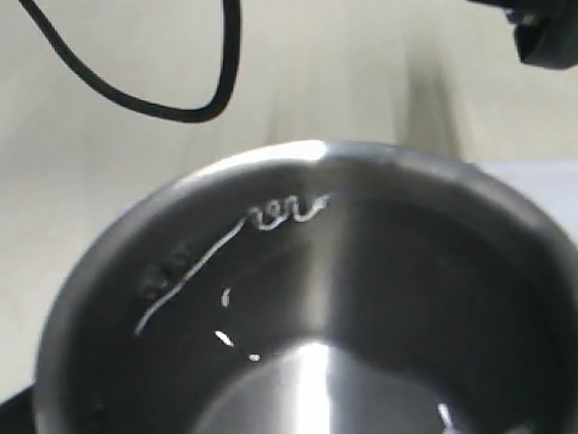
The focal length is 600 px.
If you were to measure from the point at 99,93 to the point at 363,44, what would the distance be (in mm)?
137

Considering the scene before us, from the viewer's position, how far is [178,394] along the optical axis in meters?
0.10

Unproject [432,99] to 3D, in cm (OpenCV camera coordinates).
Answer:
(6.5, -5.4, 27.2)

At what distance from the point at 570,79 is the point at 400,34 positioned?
0.302ft

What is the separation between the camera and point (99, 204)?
23.5 centimetres

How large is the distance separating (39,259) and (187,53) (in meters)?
0.16

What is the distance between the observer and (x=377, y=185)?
0.320 feet

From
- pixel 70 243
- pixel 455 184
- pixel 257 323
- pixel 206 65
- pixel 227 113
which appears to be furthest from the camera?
pixel 206 65

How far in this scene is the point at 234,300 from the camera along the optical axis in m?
0.11

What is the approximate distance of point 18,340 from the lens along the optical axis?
0.19 meters

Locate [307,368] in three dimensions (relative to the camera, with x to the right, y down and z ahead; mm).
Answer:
(4, 28, 111)

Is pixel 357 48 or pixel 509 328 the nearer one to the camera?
pixel 509 328

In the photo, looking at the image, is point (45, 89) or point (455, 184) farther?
point (45, 89)

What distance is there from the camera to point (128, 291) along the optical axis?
0.09 m

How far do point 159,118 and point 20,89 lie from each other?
0.278ft

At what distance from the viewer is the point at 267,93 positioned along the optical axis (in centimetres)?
28.8

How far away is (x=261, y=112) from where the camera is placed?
0.28 meters

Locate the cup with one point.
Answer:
(104, 348)
